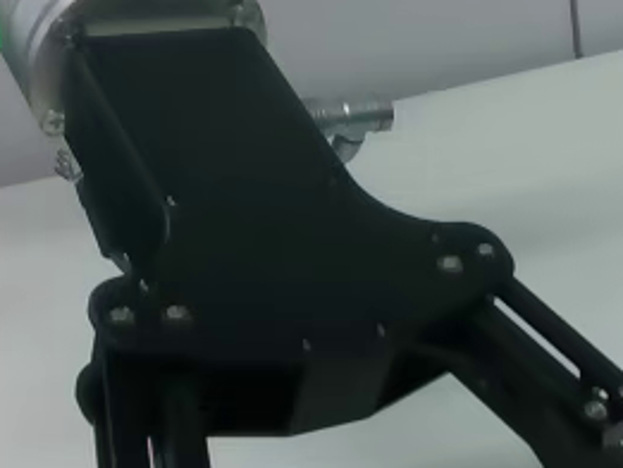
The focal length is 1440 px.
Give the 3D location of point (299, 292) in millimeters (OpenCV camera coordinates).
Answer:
(-2, 12, 296)

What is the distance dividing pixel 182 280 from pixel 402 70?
464mm

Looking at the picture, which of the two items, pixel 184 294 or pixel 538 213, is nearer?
pixel 184 294

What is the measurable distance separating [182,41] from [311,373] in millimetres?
97

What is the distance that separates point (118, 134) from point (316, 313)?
65 millimetres

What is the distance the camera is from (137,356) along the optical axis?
0.929 feet

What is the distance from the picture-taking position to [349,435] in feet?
1.526

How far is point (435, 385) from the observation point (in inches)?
18.90

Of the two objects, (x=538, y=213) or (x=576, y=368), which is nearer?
(x=576, y=368)

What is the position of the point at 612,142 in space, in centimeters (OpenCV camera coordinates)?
(13.1, -4.0, 63.0)

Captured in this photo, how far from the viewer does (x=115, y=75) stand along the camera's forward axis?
335 mm

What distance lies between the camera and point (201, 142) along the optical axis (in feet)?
1.054

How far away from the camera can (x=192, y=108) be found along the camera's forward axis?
1.081 ft

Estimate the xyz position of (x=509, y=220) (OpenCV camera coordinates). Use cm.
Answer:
(8.0, -0.5, 58.0)

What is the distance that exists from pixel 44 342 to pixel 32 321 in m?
0.020

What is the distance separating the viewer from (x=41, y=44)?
13.76 inches

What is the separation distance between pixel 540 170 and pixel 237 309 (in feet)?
1.143

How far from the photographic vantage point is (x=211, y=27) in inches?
13.99

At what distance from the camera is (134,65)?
0.338 m

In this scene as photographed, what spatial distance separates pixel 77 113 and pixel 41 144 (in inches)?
15.95
